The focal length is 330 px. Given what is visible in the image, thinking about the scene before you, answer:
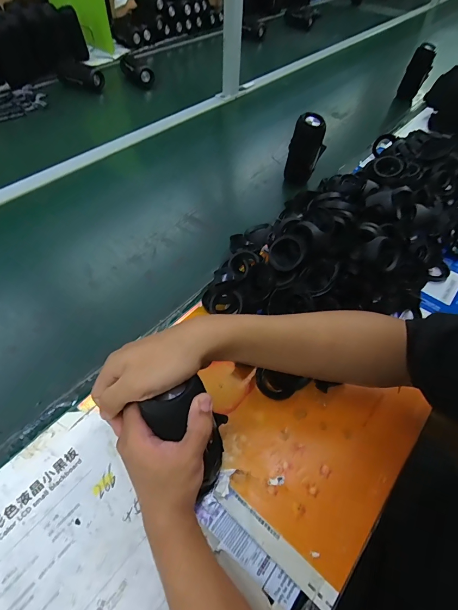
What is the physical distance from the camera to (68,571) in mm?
349

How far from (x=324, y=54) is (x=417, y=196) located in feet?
3.39

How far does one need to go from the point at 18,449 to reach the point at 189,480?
253mm

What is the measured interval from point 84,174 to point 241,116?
2.051 ft

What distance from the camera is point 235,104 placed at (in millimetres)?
1126

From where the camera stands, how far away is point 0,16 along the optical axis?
3.831 feet

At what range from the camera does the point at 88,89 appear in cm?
110.3

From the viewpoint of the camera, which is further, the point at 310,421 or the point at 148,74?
the point at 148,74

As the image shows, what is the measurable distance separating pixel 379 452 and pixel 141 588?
314 mm

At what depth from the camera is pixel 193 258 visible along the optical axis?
650mm

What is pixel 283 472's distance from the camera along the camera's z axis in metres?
0.41

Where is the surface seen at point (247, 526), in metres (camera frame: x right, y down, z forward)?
(0.021, 0.254, 0.378)

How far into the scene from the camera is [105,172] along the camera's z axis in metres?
0.86

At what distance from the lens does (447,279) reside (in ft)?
2.01

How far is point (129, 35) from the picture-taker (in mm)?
1405

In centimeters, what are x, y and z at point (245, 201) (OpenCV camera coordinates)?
(4.0, -25.1, 79.7)

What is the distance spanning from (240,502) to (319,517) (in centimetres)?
9.3

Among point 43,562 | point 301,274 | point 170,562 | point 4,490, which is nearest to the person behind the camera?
point 170,562

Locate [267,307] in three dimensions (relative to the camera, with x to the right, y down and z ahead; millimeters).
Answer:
(58, 4, 494)

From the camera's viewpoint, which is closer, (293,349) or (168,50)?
(293,349)

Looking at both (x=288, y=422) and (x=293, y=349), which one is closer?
(x=293, y=349)

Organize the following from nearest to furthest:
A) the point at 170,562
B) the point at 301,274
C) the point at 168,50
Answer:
1. the point at 170,562
2. the point at 301,274
3. the point at 168,50

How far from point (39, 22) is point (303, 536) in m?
1.67
